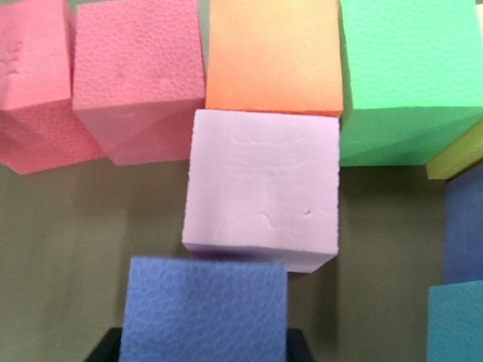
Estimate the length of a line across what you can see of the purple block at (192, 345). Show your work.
Actual span ~ 6.0 cm
Opposite edges: (121, 342), (285, 351)
Span in the image = sqrt((285 - 121)**2 + (351 - 342)**2) = 164 px
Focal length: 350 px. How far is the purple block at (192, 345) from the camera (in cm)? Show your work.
Depth = focal length * actual span / span in the image = 350 * 6.0 / 164 = 12.8 cm
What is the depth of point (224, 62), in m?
0.16
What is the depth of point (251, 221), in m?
0.14
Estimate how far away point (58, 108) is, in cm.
16.2
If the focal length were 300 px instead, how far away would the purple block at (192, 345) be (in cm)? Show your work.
Depth = focal length * actual span / span in the image = 300 * 6.0 / 164 = 11.0 cm
